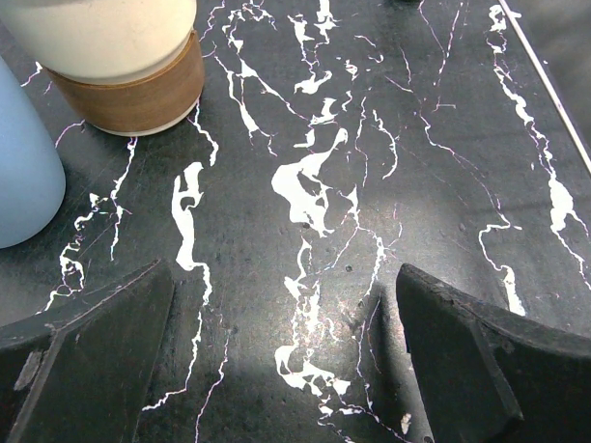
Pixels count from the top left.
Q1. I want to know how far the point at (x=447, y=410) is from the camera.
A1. 4.0in

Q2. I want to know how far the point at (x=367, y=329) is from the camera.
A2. 6.1in

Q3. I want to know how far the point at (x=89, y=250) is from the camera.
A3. 6.3in

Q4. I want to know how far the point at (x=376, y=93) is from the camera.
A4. 7.9in

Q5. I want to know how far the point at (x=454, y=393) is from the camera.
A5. 3.8in

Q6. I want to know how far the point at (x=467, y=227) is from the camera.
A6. 6.9in

